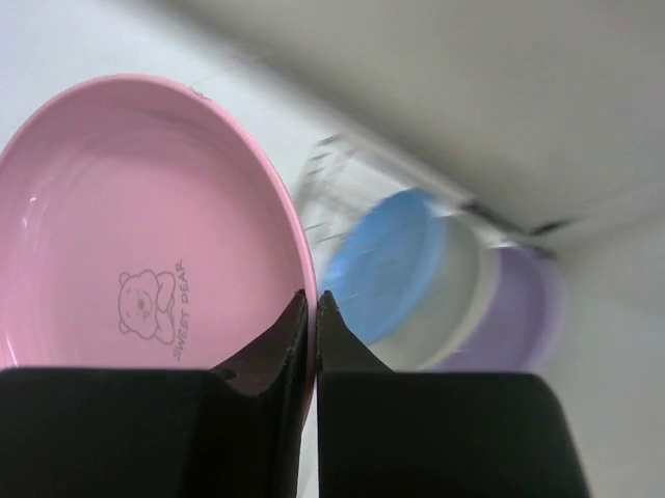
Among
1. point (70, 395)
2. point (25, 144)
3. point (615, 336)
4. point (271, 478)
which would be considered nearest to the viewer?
point (70, 395)

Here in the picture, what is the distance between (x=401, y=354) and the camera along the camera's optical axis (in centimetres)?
44.1

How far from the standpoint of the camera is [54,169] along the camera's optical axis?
20.4cm

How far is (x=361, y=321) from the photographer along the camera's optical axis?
43.0 cm

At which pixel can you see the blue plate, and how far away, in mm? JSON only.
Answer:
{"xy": [379, 265], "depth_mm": 464}

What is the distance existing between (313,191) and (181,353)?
411 millimetres

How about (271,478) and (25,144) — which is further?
(25,144)

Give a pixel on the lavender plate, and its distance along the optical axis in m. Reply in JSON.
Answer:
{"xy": [520, 311], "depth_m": 0.445}

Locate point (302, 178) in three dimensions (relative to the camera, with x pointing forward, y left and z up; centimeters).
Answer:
(57.6, 4.2, 10.8)

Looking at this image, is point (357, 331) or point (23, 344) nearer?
point (23, 344)

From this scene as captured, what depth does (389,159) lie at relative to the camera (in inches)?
25.28

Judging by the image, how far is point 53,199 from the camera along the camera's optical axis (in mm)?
210

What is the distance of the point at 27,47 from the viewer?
500mm

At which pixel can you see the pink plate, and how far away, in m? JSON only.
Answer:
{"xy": [136, 228], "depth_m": 0.197}

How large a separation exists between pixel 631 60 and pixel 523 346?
329 millimetres

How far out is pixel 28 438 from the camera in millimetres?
30

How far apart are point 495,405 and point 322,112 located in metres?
0.64

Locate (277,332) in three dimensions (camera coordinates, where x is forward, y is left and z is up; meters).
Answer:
(0.101, 0.014, -0.019)

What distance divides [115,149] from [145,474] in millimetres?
203

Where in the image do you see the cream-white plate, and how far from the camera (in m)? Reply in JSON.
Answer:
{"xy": [452, 300], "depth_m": 0.423}

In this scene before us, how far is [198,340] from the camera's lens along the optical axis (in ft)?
0.61
